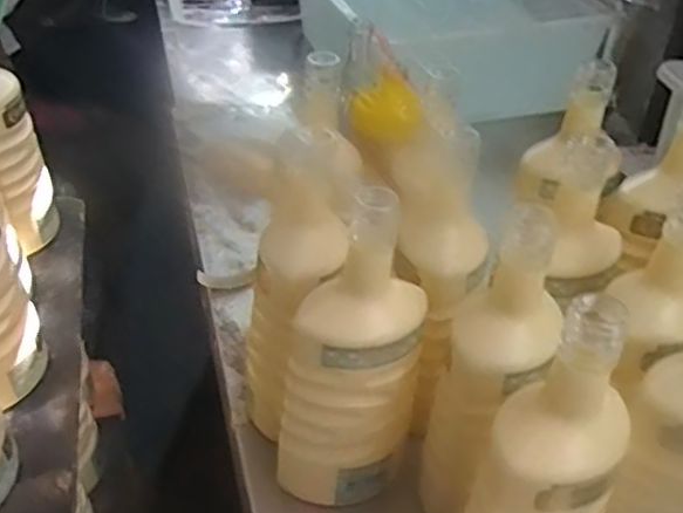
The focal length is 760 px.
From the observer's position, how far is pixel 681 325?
523 millimetres

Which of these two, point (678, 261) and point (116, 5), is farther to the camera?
point (116, 5)

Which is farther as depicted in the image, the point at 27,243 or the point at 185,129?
the point at 185,129

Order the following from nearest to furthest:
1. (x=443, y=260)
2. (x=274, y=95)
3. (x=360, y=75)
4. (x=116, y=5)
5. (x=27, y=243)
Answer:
(x=443, y=260), (x=27, y=243), (x=360, y=75), (x=274, y=95), (x=116, y=5)

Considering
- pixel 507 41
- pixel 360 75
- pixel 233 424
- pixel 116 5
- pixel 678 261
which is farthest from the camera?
pixel 116 5

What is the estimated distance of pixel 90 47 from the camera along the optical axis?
62.57 inches

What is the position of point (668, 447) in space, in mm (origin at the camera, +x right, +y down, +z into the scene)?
(198, 117, 468)

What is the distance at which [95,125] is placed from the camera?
1663mm

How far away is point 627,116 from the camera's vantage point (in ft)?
3.544

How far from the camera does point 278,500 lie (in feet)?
1.927

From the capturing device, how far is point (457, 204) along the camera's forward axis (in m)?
0.572

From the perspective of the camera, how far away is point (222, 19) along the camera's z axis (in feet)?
4.790

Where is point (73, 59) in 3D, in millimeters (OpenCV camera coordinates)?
(-564, -414, 1582)

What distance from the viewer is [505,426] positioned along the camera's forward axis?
43.0 cm

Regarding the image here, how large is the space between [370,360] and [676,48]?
28.36 inches

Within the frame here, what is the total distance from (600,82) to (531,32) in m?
0.414

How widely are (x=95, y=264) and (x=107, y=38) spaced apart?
478 mm

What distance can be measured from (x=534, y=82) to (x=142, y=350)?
0.807m

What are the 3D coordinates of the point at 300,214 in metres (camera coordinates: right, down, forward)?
(-0.031, -0.030, 0.558)

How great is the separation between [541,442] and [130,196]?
1380mm

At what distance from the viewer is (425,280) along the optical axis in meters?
0.572

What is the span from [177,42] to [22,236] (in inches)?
27.45

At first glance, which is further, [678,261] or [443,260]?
[443,260]
